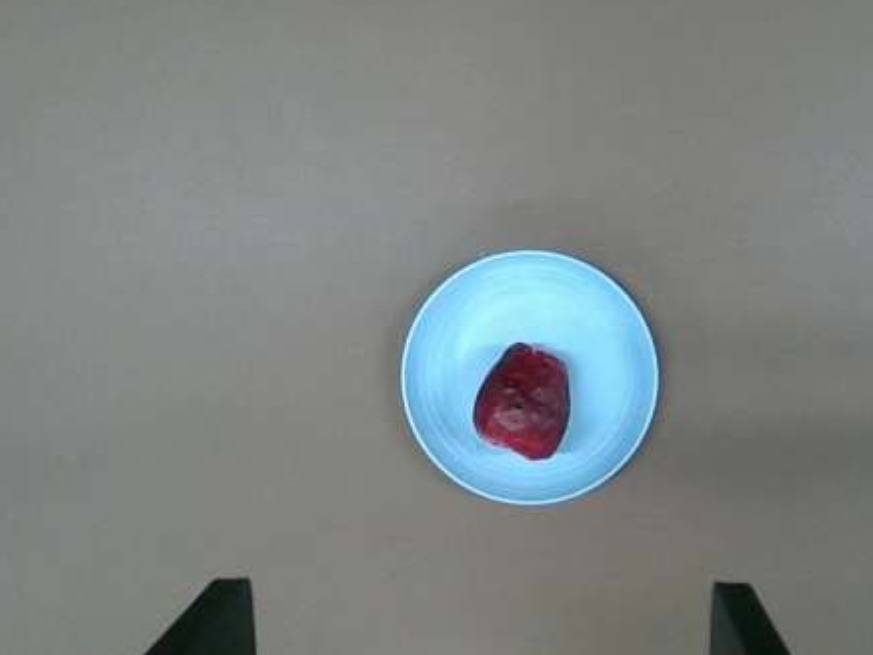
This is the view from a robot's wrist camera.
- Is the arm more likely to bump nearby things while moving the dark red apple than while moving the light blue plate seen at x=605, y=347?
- no
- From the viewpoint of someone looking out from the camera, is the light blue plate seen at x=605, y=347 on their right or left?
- right
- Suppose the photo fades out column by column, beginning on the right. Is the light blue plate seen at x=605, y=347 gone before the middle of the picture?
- yes
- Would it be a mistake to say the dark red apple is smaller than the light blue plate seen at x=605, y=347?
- no
